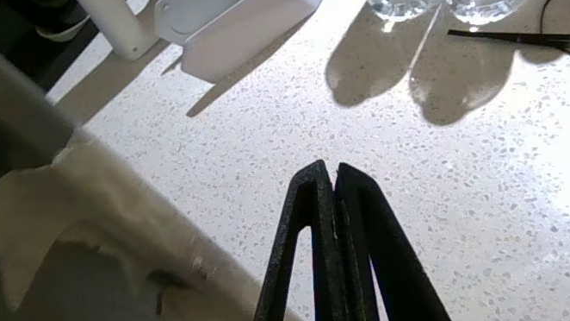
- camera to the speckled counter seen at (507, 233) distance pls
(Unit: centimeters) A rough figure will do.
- The camera is separated from the speckled counter seen at (507, 233) by 36 centimeters.
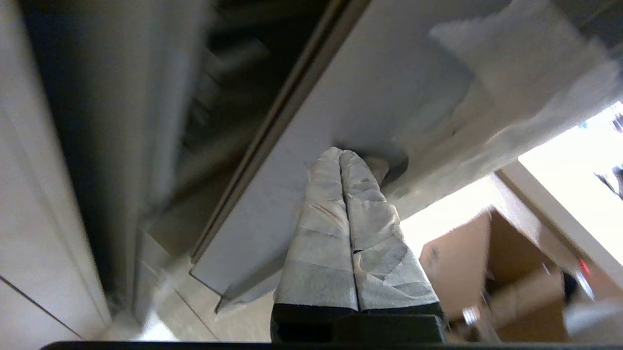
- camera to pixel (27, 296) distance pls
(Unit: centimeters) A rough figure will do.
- The camera is separated from pixel (27, 296) by 33 centimeters.
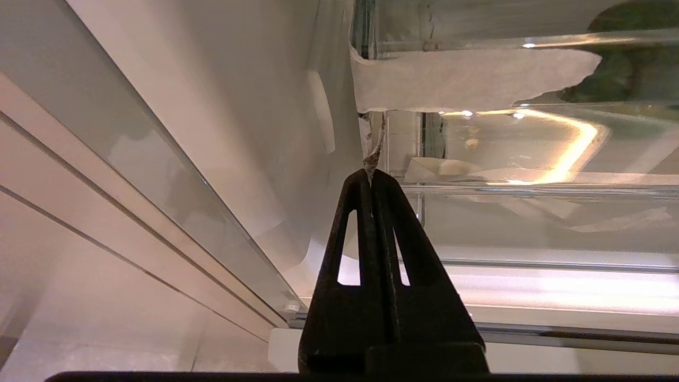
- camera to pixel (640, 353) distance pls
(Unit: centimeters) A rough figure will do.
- The camera is separated from pixel (640, 353) by 21 centimeters.
